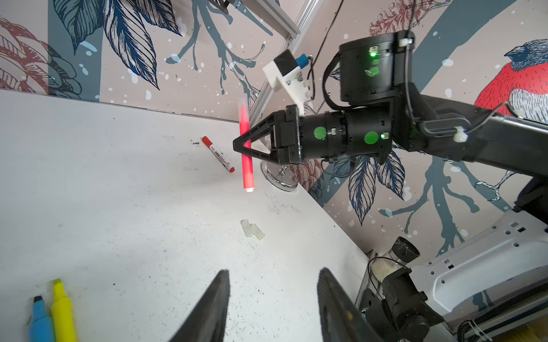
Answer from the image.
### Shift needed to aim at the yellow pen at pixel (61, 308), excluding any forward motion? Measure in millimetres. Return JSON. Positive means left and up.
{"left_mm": 219, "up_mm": -127}

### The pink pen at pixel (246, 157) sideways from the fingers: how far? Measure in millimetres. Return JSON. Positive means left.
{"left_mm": 36}

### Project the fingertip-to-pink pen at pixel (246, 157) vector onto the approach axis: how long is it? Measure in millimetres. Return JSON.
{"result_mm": 203}

